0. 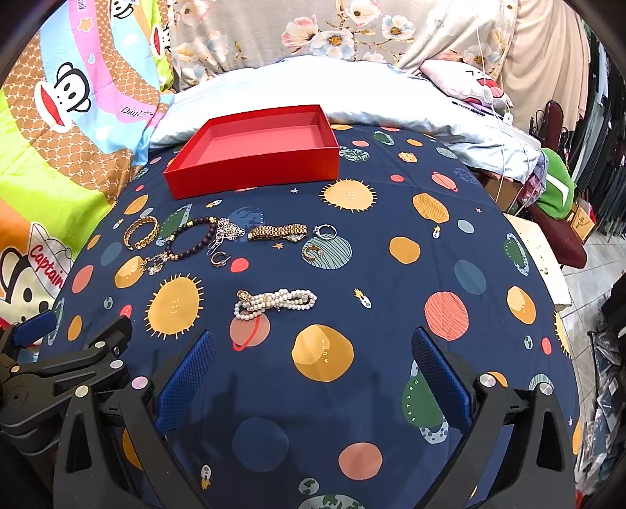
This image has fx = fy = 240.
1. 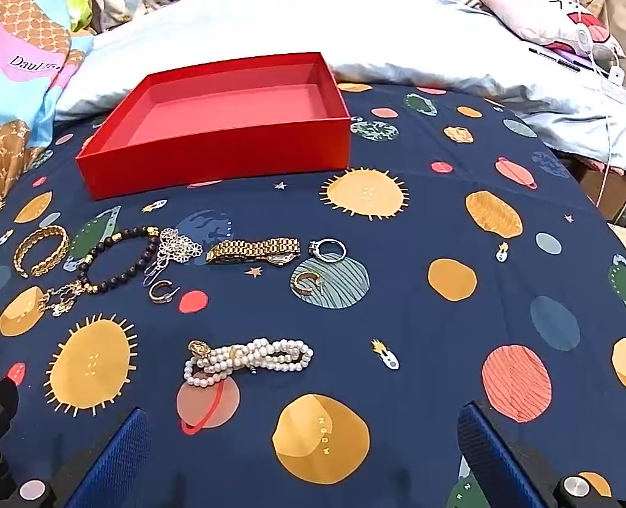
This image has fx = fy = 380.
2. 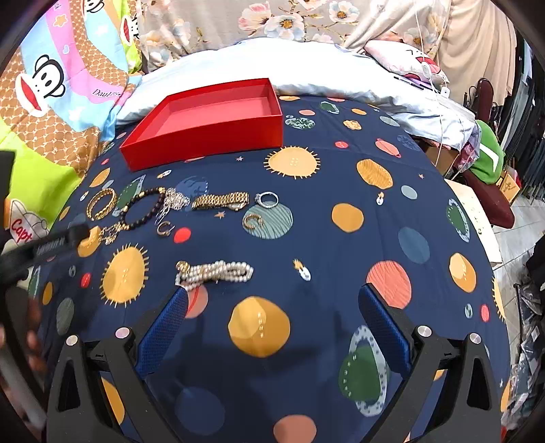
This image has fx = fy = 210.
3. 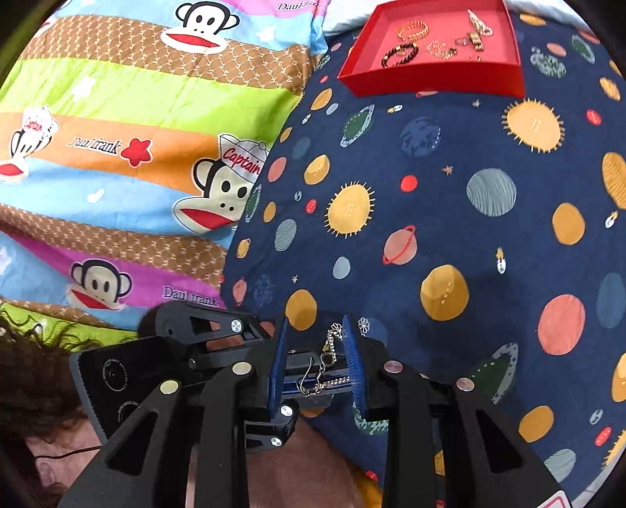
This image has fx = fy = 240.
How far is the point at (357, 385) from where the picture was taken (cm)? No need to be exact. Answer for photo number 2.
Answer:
11
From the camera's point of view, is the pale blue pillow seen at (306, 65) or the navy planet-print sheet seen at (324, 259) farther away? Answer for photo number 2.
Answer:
pale blue pillow
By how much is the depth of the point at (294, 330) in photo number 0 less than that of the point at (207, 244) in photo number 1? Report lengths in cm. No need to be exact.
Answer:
8
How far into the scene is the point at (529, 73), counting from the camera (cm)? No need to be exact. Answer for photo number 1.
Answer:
53
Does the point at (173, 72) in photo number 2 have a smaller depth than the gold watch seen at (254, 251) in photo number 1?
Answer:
No.
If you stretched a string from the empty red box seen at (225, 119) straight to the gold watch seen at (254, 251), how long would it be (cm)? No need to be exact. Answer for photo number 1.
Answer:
23
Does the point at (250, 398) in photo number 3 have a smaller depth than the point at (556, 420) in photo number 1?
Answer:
Yes.
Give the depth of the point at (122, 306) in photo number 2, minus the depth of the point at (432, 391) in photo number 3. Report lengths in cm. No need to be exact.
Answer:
9
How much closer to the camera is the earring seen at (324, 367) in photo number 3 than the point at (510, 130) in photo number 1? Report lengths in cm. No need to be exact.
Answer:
31
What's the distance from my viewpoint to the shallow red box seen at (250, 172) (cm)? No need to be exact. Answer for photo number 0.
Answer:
29
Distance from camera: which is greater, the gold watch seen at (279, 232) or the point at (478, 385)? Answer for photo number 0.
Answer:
gold watch seen at (279, 232)
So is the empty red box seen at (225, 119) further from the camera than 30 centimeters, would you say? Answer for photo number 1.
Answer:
Yes.
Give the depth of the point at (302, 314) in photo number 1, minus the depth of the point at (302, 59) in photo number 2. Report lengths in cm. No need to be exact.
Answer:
-41
